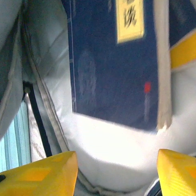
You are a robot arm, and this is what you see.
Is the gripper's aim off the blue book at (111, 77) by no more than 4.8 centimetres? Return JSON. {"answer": true}
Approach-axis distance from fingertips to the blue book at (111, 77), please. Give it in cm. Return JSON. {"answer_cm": 8.1}
